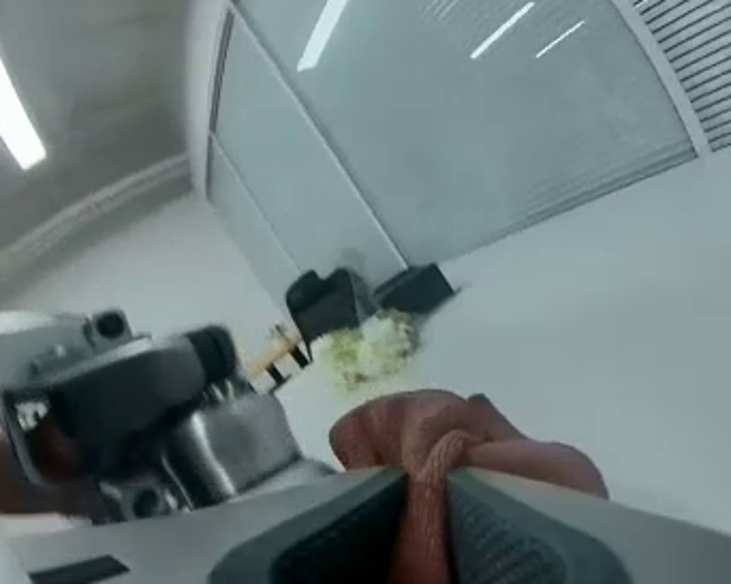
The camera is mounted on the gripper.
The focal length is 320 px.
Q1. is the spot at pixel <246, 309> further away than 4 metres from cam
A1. no

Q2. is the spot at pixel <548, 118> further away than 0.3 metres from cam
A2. yes

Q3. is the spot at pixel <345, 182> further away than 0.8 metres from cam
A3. yes

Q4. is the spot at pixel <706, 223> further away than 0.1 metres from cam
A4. yes

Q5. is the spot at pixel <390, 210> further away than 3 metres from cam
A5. no

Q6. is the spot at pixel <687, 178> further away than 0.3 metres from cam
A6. yes

